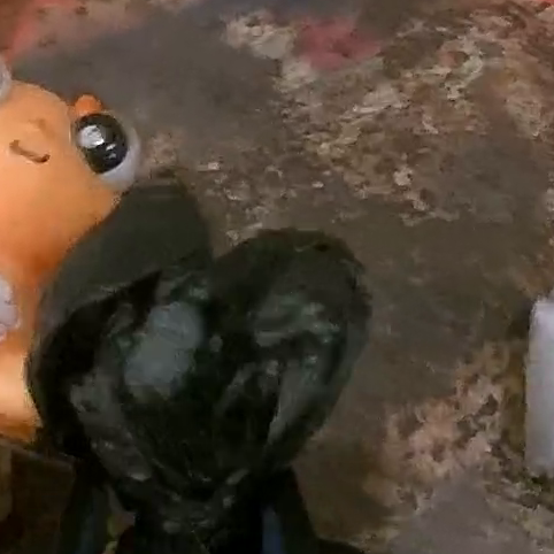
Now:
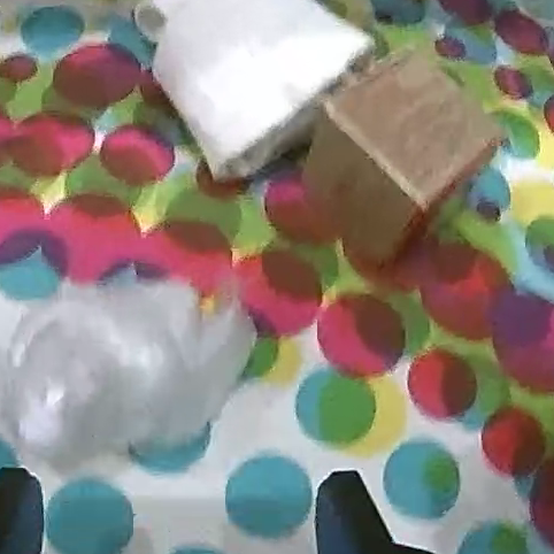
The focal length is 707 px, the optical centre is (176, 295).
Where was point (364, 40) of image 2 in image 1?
out of view
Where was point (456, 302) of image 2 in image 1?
out of view
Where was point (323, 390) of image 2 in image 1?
out of view
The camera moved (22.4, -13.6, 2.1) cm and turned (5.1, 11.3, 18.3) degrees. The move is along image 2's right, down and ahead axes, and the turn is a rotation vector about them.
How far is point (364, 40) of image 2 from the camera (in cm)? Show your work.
In image 1: out of view, so can't triangulate
Depth ≈ 20.0 cm
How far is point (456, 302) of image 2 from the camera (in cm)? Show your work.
In image 1: out of view, so can't triangulate
Depth ≈ 21.4 cm
